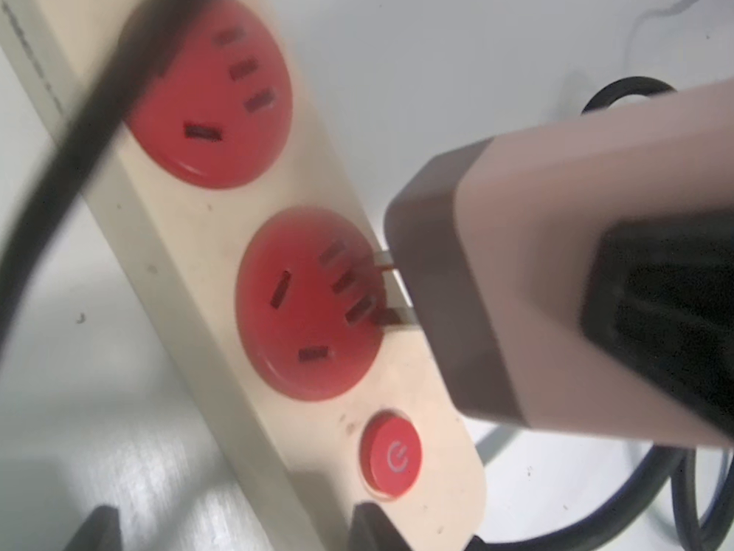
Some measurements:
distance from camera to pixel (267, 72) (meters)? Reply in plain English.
Measured from the camera, pixel (267, 72) is 0.09 meters away.
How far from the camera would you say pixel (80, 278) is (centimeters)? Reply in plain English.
Pixel (80, 278) appears at a camera distance of 9 centimeters.
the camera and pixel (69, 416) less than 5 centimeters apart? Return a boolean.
false
